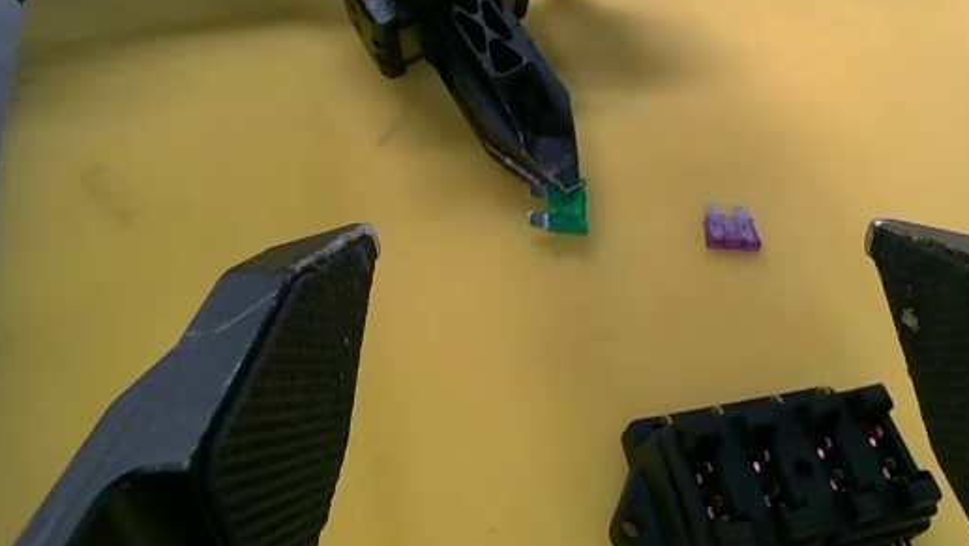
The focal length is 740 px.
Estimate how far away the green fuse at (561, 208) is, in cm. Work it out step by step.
Physical size ~ 1.8 cm
Endpoints: (532, 210), (586, 208)
Apparent size = sqrt((586 - 532)**2 + (210 - 208)**2) = 54 px
Depth = focal length * physical size / apparent size = 740 * 1.8 / 54 = 24.7 cm
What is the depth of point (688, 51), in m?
0.314
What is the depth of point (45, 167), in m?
0.215
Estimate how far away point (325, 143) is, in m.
0.239
